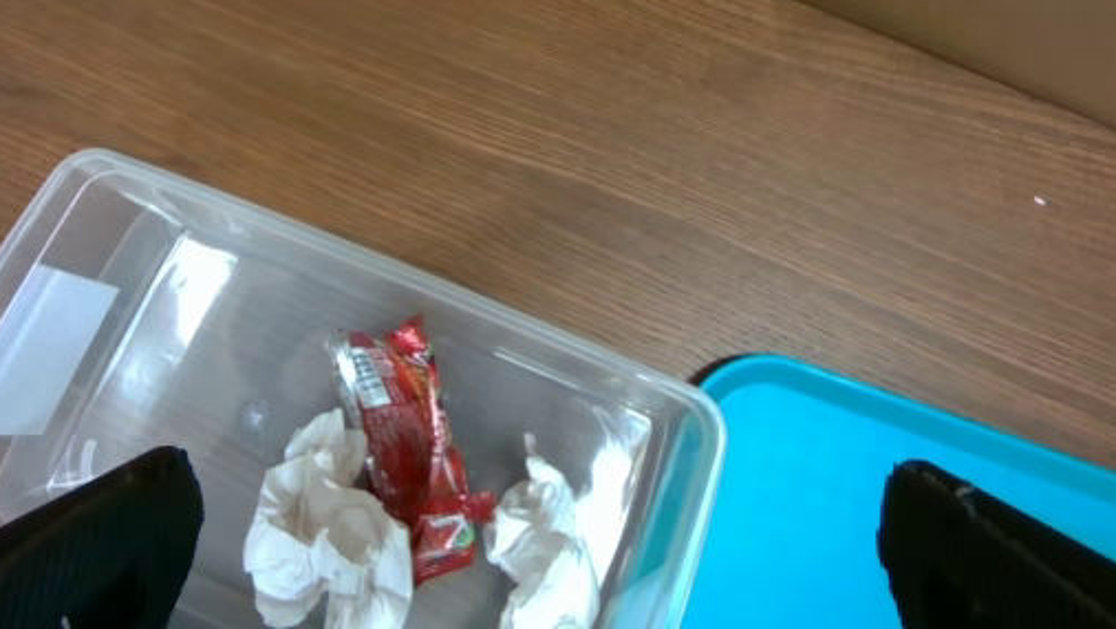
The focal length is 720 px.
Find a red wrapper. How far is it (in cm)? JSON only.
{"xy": [391, 389], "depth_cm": 36.0}
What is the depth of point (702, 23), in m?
0.457
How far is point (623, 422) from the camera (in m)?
0.390
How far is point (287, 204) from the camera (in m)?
0.424
